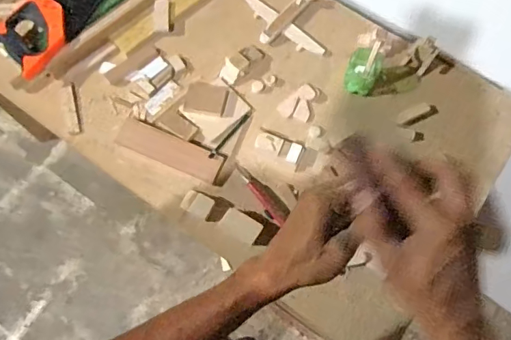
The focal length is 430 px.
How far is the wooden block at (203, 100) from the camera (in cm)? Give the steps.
Edges: (184, 95), (227, 102)
True size ≈ 7.9 cm
Size in the image = √((227 - 184)² + (102 - 95)²) = 44 px
Depth = focal length · true size / size in the image = 430 · 7.9 / 44 = 77.2 cm
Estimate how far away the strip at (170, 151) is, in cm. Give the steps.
Edges: (120, 128), (221, 173)
True size ≈ 19.6 cm
Size in the image = √((221 - 120)² + (173 - 128)²) = 111 px
Depth = focal length · true size / size in the image = 430 · 19.6 / 111 = 75.9 cm
